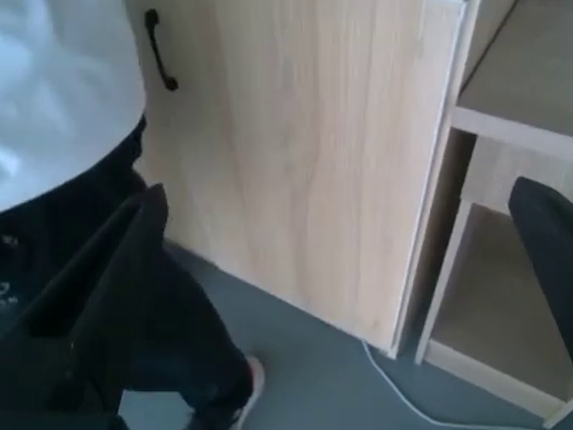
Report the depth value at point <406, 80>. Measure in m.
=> 0.489 meters.
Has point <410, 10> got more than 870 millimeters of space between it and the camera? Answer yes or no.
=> No.
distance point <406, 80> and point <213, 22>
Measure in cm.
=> 24.0 centimeters.
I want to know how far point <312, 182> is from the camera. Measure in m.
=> 0.677 meters.
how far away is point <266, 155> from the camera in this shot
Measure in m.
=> 0.682 meters.
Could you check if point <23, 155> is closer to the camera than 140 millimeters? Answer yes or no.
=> No.
